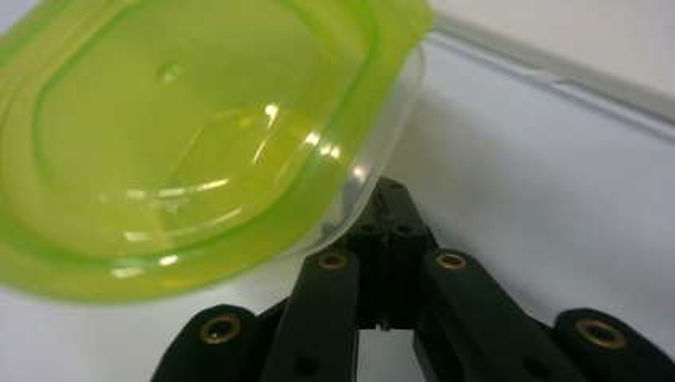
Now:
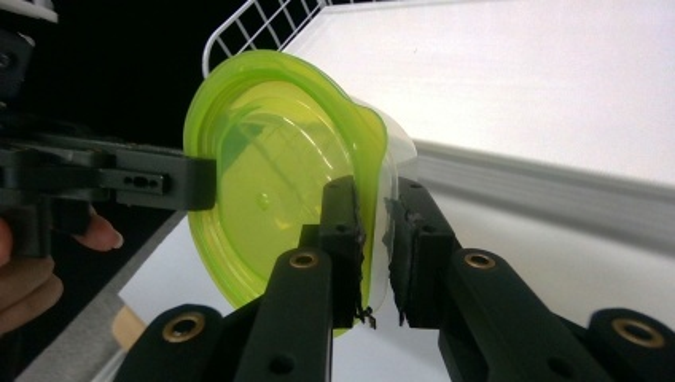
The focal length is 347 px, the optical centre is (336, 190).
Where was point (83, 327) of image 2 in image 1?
out of view
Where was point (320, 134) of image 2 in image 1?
moved
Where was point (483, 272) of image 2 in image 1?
on the gripper
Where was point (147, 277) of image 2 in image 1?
out of view
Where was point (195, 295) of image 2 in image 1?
out of view
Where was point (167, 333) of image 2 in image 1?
on the gripper
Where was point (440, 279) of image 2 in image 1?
on the gripper
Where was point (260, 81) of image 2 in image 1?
out of view
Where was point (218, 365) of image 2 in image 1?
on the gripper
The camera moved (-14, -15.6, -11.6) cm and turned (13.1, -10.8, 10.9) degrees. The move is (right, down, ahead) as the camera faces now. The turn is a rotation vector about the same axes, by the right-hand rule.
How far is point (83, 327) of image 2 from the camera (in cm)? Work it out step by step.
Match in image 1: out of view, so can't triangulate
Estimated depth: about 136.4 cm
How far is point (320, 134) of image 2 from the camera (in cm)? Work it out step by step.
Match in image 1: it moved, so can't triangulate
Estimated depth: about 12.4 cm
